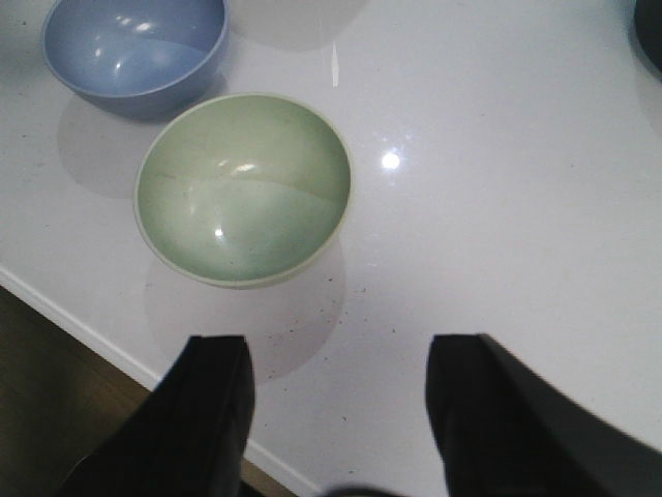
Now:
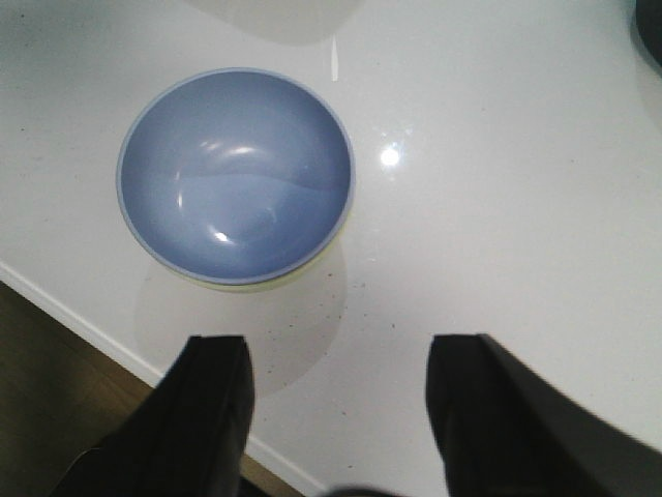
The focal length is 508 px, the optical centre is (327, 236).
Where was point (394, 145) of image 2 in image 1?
[394, 150]
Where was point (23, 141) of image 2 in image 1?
[26, 146]
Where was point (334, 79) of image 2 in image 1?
[335, 84]
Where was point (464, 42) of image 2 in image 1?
[464, 49]
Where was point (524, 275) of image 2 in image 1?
[524, 280]
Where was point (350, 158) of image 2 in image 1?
[350, 163]
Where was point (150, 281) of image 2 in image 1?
[152, 284]
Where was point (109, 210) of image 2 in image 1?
[111, 215]
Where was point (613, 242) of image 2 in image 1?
[613, 247]
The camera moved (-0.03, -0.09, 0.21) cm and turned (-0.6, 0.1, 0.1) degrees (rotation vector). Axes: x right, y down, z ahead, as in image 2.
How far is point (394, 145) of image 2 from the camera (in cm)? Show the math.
In image 1: (394, 150)
Lens distortion: small
Corrected for the turn = (394, 150) rotated by (0.6, -0.1, -0.1) degrees = (393, 144)
Disparity in x = 393 - 394 = -1 px, too small to triangulate
Depth by eye ≈ 38.1 cm
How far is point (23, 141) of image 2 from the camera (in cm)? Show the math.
In image 1: (26, 146)
Lens distortion: small
Corrected for the turn = (26, 146) rotated by (0.6, -0.1, -0.1) degrees = (24, 141)
Disparity in x = 24 - 23 = 1 px, too small to triangulate
Depth by eye ≈ 39.0 cm
